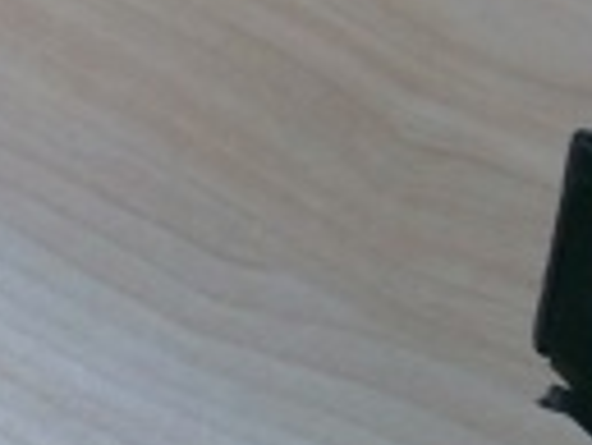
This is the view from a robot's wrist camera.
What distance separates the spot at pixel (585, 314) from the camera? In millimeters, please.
About 97 mm

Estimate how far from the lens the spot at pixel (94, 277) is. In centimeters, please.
About 22.4 cm

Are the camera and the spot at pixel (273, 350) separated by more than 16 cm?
Yes

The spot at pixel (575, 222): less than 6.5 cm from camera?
No

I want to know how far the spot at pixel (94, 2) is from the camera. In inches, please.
About 10.1 in

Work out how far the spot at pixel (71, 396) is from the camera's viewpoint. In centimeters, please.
About 21.2 cm

